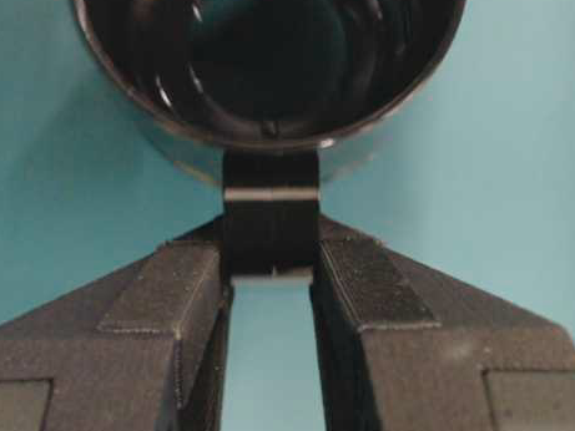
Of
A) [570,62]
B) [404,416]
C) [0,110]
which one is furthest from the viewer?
[570,62]

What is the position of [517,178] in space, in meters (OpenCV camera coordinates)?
(0.063, -0.010, 0.217)

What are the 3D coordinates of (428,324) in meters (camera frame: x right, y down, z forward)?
(0.018, 0.014, 0.099)

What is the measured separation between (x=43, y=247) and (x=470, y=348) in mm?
133

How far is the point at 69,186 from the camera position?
20.1 centimetres

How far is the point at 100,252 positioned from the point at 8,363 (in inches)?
4.42

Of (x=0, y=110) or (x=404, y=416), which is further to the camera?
(x=0, y=110)

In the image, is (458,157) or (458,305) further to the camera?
(458,157)

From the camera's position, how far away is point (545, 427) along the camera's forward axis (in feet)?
0.28

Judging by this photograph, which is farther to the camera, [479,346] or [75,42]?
[75,42]

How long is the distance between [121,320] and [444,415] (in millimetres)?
40

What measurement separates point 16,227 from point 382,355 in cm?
12.9

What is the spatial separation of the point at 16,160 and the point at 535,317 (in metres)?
0.14

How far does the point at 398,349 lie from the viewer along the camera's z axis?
0.10 meters

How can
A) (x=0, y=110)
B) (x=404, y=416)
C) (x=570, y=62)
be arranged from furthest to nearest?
(x=570, y=62) → (x=0, y=110) → (x=404, y=416)

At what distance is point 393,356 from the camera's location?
97mm

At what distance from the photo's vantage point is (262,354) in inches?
7.89

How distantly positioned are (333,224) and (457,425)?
68 mm

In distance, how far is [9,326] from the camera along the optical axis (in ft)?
0.32

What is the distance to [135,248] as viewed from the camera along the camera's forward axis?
0.20 metres

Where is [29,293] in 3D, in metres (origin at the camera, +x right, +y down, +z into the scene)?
(-0.064, 0.019, 0.195)

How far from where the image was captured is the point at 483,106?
21.9 centimetres

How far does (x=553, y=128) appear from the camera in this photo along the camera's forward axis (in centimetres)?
22.0
